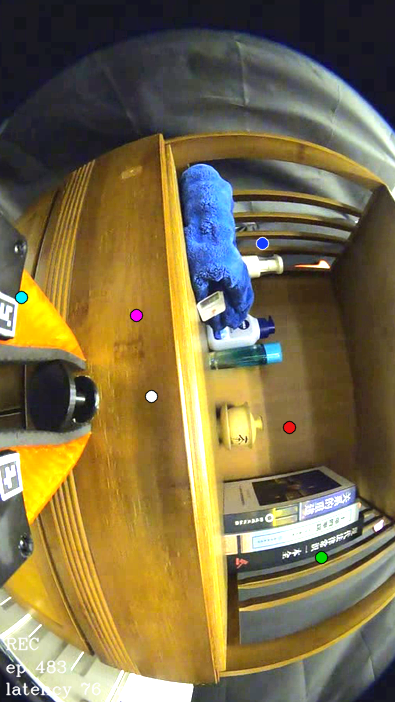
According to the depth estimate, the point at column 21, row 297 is 7.4 cm from the camera.
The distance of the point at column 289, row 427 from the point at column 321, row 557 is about 28.0 cm.
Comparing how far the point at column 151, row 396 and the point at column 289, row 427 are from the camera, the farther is the point at column 289, row 427.
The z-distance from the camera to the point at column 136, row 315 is 16.3 cm.
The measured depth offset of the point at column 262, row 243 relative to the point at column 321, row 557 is 19.1 cm.
